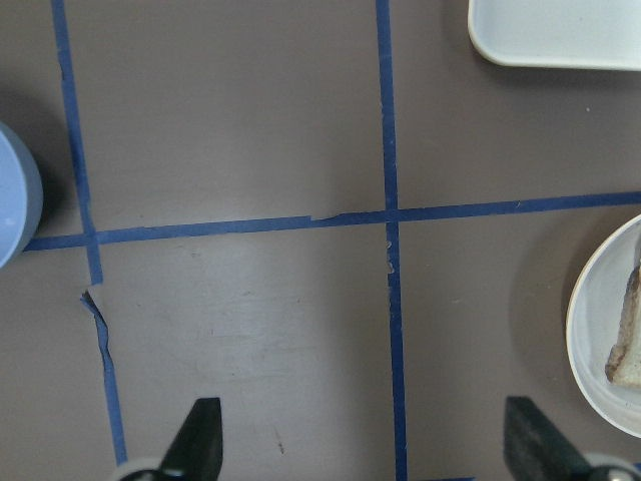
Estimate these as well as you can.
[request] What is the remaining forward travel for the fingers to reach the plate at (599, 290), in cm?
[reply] 21.5
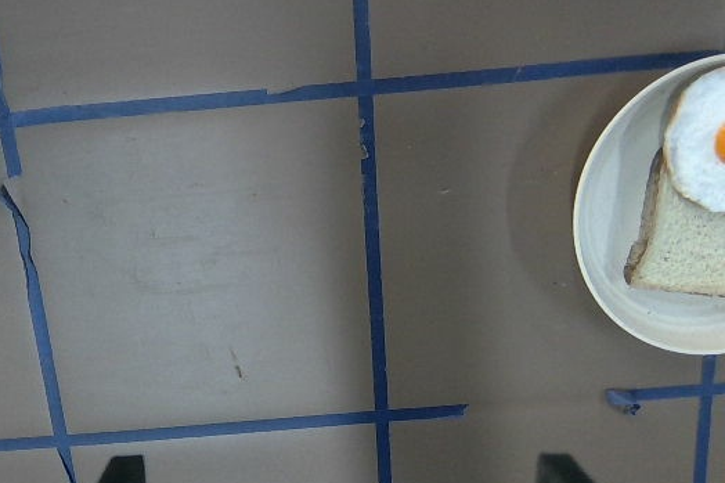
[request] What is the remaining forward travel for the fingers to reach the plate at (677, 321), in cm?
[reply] 28.8
